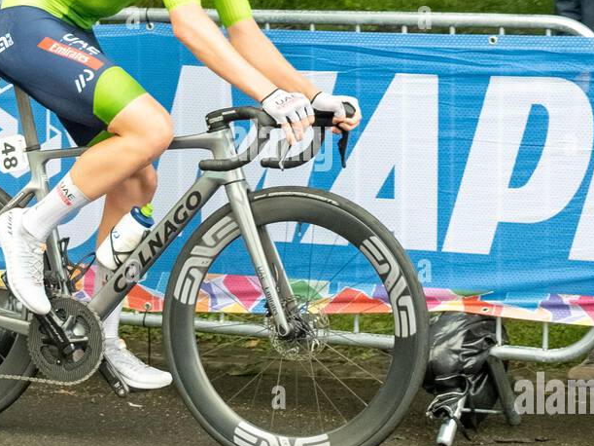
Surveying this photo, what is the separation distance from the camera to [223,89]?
257 inches

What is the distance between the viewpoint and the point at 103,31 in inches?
266

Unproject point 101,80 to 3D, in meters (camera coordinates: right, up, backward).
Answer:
(-0.64, 0.47, -5.62)

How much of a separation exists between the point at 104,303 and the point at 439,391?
4.17 feet

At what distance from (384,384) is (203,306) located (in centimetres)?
94

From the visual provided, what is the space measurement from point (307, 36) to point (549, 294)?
1.32 m

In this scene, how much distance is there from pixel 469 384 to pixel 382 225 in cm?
94

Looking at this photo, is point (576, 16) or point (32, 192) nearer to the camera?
point (32, 192)

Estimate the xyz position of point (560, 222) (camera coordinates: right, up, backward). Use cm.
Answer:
(94, 0, -616)

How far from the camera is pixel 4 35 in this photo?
5.80 metres

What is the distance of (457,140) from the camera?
247 inches

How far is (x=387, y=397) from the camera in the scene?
5495 mm

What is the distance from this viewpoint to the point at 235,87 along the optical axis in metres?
5.92

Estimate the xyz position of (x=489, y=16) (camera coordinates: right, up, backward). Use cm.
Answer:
(68, 74, -610)

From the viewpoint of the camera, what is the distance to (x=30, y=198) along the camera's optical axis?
5.94 metres

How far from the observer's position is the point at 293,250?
19.9ft

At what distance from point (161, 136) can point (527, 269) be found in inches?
59.0

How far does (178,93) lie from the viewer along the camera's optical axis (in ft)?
21.8

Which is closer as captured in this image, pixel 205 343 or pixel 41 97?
pixel 41 97

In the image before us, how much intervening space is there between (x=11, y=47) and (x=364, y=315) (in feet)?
6.94
